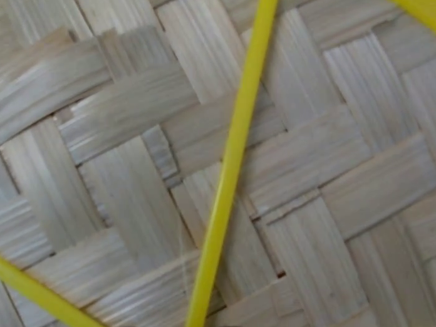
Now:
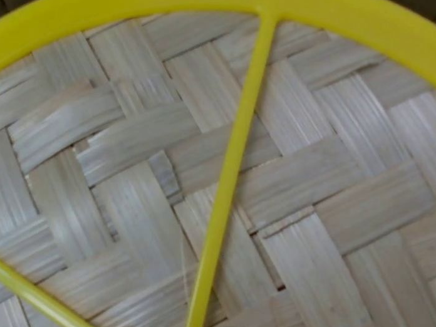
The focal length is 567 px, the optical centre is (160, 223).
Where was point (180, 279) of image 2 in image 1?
moved
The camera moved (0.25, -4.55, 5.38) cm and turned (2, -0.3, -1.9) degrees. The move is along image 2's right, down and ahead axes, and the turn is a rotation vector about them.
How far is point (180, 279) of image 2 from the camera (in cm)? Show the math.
Match in image 1: it moved, so can't triangulate
Depth by eye ≈ 12.1 cm
